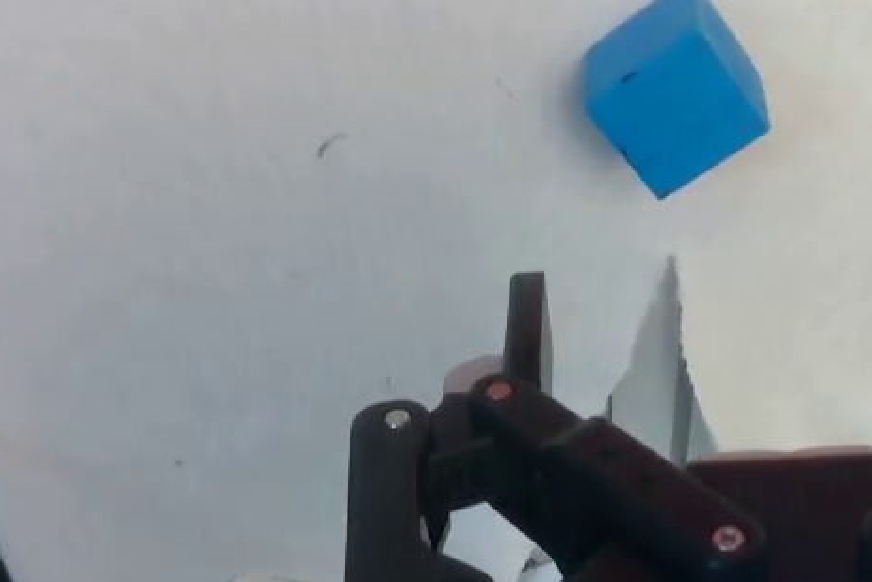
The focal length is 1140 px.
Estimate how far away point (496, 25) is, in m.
0.442
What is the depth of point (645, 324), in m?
0.530
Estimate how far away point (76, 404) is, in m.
0.578
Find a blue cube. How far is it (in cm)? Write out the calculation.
Pixel: (677, 97)
Edges: (625, 20), (719, 161)
Size in pixels = sqrt((719 - 625)^2 + (161 - 20)^2) = 169 px
Physical size: about 6.5 cm
Depth = focal length * physical size / size in pixels = 1140 * 6.5 / 169 = 43.8 cm
